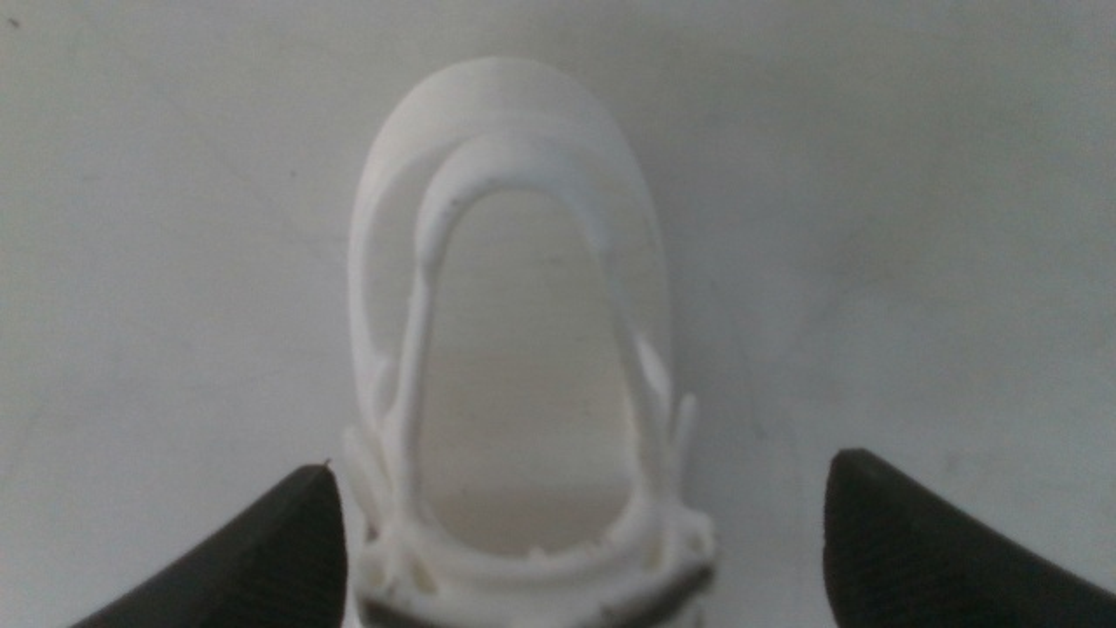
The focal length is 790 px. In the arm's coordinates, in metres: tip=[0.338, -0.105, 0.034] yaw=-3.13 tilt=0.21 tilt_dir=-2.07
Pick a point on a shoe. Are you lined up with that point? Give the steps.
Shoe: pixel (515, 351)
Where the gripper would land: (580, 474)
Error right in the image ≈ -0.009 m
Error up in the image ≈ 0.021 m
Image right, in the arm's axes = (cos(yaw), sin(yaw)) = (cos(-3.13), sin(-3.13)) = (-1.000, -0.012)
Image up, in the arm's axes = (-sin(yaw), cos(yaw)) = (0.012, -1.000)
Move = error right * image right + error up * image up = -0.009 * (-1.000, -0.012) + 0.021 * (0.012, -1.000) = (0.009, -0.021) m
New position = tip + move = (0.338, -0.105) + (0.009, -0.021) = (0.347, -0.126) m
Distance to move = sqrt(0.009^2 + (-0.021)^2) = 0.023 m
Lined up (within 0.02 m)? 0.023 >= 0.02, so no
